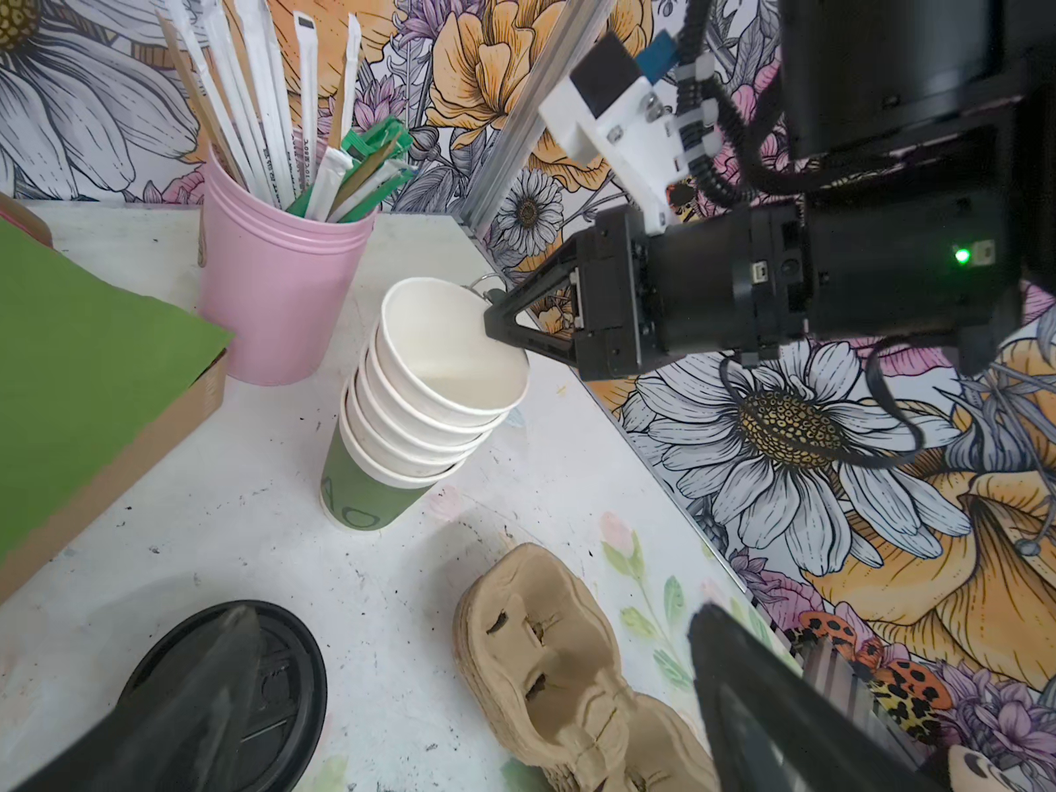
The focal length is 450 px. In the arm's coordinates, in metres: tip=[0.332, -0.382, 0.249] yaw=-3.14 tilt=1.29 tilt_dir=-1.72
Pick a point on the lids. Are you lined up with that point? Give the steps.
Lids: pixel (270, 685)
Where the gripper would land if it went straight down: (291, 758)
Gap right in the image ≈ -0.017 m
Gap up in the image ≈ 0.025 m
Image right, in the arm's axes = (cos(yaw), sin(yaw)) = (cos(-3.14), sin(-3.14)) = (-1.000, -0.002)
Image up, in the arm's axes = (-sin(yaw), cos(yaw)) = (0.002, -1.000)
Move = gap right * image right + gap up * image up = -0.017 * (-1.000, -0.002) + 0.025 * (0.002, -1.000) = (0.017, -0.025) m
Target = tip + move = (0.332, -0.382) + (0.017, -0.025) = (0.349, -0.407) m
Length of the move = sqrt(0.017^2 + (-0.025)^2) = 0.030 m
Lined up (within 0.02 m)? 0.030 >= 0.02, so no
